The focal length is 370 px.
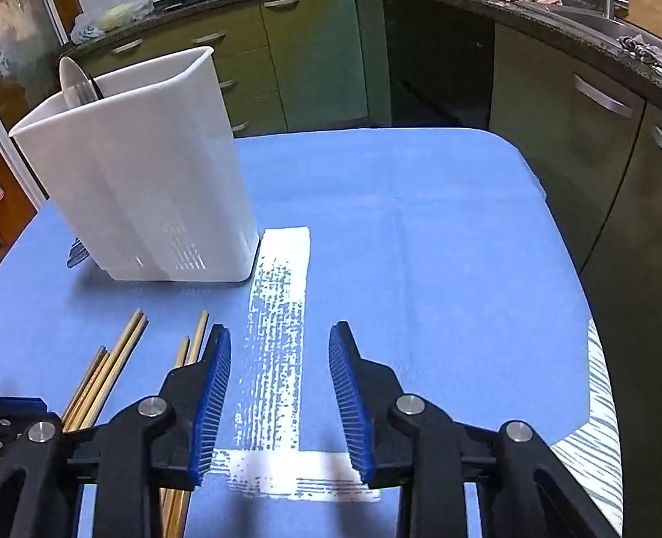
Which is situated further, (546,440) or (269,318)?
(269,318)

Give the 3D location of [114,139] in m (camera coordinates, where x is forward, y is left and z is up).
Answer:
(0.168, 0.116, 0.071)

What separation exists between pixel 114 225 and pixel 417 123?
1198 mm

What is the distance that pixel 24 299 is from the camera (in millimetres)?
275

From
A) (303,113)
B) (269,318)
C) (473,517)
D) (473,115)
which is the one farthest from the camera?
(303,113)

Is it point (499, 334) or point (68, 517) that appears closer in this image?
point (68, 517)

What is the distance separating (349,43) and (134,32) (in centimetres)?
90.7

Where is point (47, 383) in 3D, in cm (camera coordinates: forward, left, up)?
(21.5, 21.4, -9.4)

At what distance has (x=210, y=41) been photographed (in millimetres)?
1221

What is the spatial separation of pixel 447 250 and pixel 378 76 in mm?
1368

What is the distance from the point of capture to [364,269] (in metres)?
0.267

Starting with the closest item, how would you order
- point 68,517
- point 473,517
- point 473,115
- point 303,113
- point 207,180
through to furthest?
point 68,517, point 473,517, point 207,180, point 473,115, point 303,113

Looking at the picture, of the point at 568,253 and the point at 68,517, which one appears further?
the point at 568,253

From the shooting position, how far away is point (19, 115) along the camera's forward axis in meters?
0.822

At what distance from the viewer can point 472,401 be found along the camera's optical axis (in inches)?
7.67

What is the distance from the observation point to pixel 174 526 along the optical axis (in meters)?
0.153

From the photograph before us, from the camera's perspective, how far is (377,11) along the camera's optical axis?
1121 millimetres

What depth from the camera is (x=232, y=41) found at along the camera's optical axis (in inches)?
49.19

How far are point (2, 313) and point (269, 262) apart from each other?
0.289 meters

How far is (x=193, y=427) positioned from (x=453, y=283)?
21.3cm

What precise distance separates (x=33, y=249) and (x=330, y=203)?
1.126ft

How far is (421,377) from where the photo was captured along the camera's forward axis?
0.209m

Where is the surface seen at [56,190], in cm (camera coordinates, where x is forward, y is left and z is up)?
(19.8, 18.6, 5.2)
